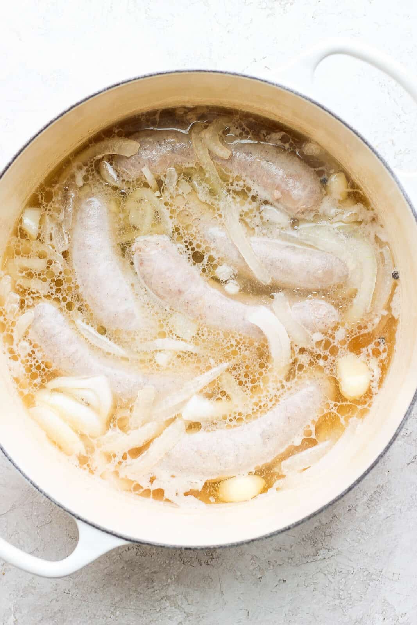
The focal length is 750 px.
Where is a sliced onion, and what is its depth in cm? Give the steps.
Location: (226, 208)
Endpoints: (191, 131), (262, 283)
Size in the image = √((262 - 191)² + (283 - 131)²) = 168 px
True size ≈ 10.0 cm
Distance from the camera = focal length · true size / size in the image = 750 · 10.0 / 168 = 44.6 cm
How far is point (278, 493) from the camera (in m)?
0.435
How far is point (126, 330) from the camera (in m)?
0.448
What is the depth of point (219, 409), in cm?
45.0
